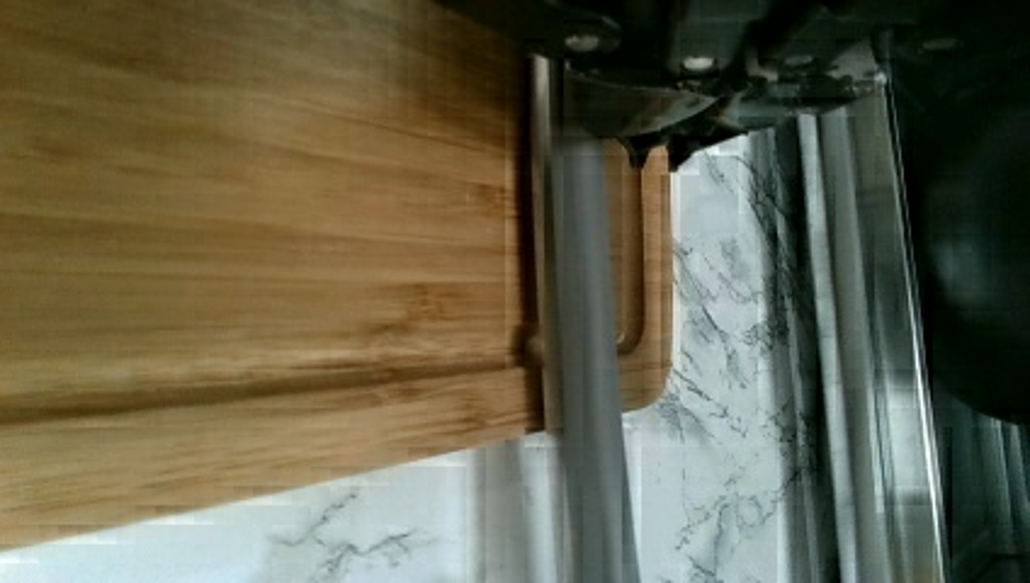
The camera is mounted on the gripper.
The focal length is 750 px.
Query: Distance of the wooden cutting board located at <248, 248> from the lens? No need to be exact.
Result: 116 mm or so.
